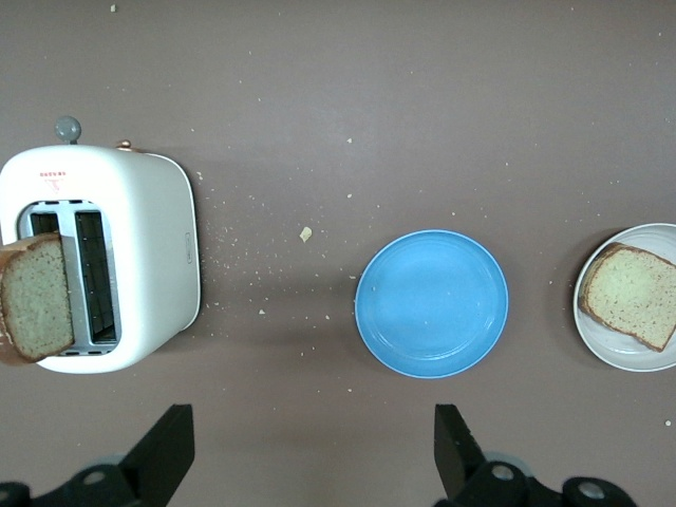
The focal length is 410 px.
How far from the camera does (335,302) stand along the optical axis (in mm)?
552

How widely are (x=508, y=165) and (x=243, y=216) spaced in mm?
349

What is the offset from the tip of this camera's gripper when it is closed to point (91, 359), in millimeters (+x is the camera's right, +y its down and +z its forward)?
(-232, 36, 229)

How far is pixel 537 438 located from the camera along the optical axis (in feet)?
1.914

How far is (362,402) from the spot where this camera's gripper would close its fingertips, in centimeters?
43.6

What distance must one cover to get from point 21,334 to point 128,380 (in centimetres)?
26.4

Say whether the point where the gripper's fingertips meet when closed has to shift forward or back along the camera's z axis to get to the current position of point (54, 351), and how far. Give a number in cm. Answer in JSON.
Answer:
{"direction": "forward", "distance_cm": 20.5}

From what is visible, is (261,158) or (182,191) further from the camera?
(261,158)

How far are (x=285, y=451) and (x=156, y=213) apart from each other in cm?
38.1

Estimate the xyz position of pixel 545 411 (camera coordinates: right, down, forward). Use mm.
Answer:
(290, 218, 577)

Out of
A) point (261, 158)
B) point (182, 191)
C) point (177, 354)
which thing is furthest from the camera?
point (177, 354)

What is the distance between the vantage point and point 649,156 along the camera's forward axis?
0.524 meters

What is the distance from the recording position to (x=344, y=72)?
1.665 feet

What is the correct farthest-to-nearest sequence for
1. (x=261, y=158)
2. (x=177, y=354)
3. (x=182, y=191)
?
(x=177, y=354)
(x=261, y=158)
(x=182, y=191)

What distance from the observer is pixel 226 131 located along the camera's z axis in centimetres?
51.8

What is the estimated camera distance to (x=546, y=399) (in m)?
0.574

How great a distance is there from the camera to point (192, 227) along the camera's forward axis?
0.512 metres

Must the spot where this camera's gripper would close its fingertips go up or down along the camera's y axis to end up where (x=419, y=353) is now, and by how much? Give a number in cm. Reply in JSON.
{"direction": "down", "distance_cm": 6.7}

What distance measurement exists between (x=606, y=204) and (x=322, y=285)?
389mm

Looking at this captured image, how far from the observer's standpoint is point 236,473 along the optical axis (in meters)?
0.593

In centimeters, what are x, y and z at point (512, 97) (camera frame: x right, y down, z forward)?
(21.6, -20.2, 51.3)

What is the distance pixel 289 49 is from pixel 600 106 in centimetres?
39.8

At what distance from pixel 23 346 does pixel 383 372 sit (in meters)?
0.406

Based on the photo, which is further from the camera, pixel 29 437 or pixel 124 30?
pixel 29 437

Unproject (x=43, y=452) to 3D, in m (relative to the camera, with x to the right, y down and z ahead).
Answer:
(-0.431, 0.281, 0.588)

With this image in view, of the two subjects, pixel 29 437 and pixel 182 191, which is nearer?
pixel 182 191

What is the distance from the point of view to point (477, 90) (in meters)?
0.511
